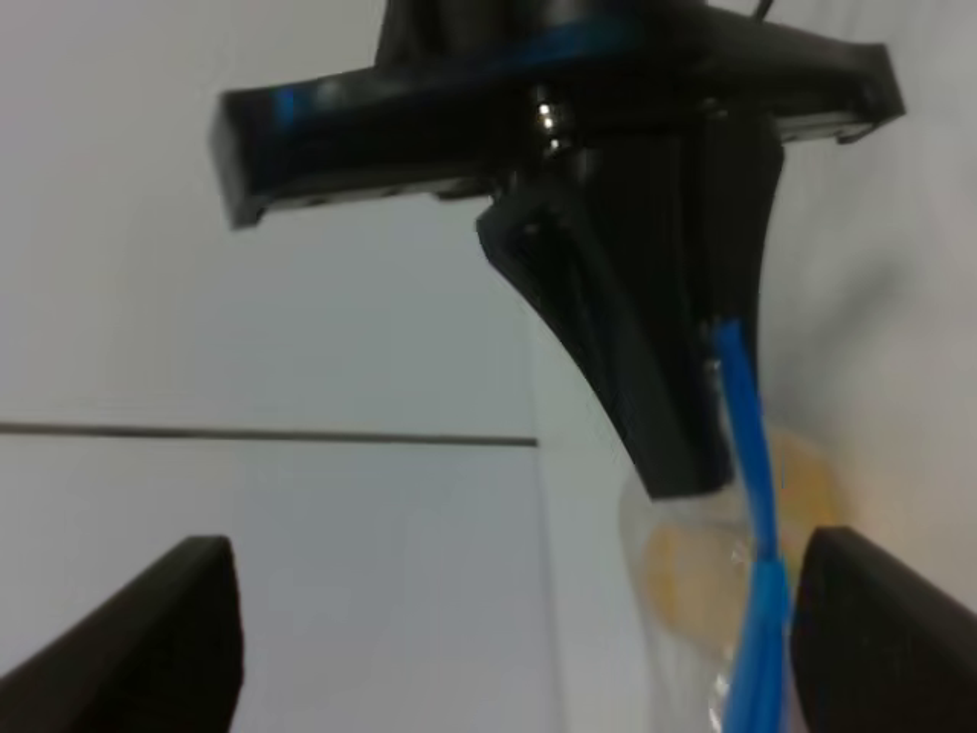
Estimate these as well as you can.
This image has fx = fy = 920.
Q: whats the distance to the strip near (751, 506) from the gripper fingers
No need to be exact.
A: The gap is 11 centimeters.
